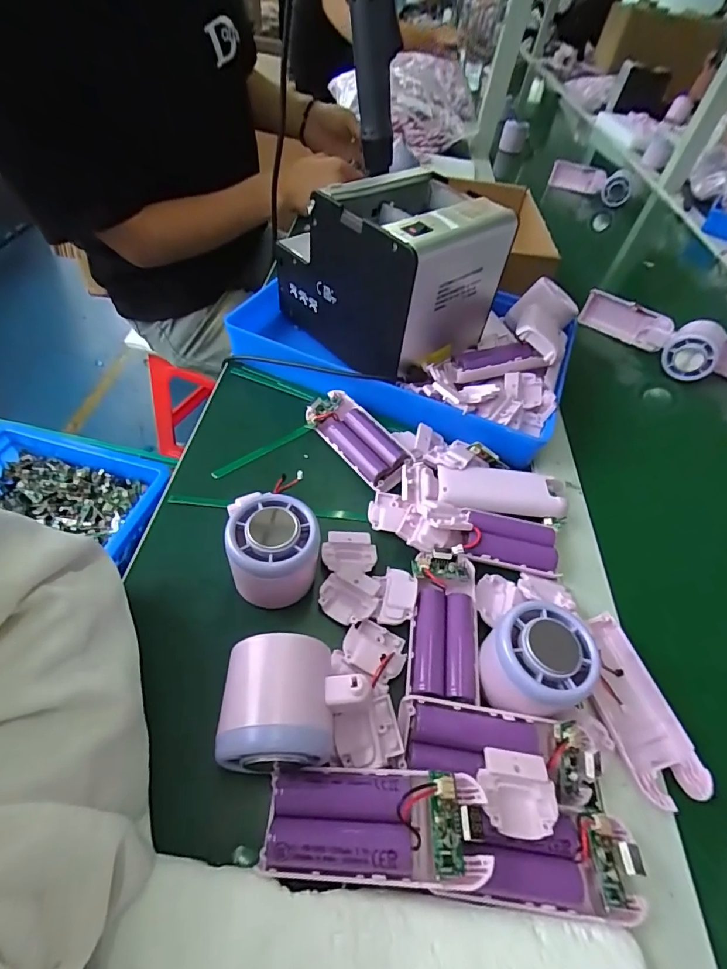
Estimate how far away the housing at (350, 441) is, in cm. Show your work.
Endpoints: (316, 399), (399, 481)
True span ≈ 9.8 cm
Apparent span = √((399 - 316)² + (481 - 399)²) = 117 px
Focal length ≈ 460 px
Depth = focal length · true span / apparent span = 460 · 9.8 / 117 = 38.5 cm
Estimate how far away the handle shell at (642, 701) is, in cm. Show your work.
Endpoints: (589, 619), (697, 801)
True span ≈ 12.9 cm
Apparent span = √((697 - 589)² + (801 - 619)²) = 212 px
Depth = focal length · true span / apparent span = 460 · 12.9 / 212 = 28.0 cm
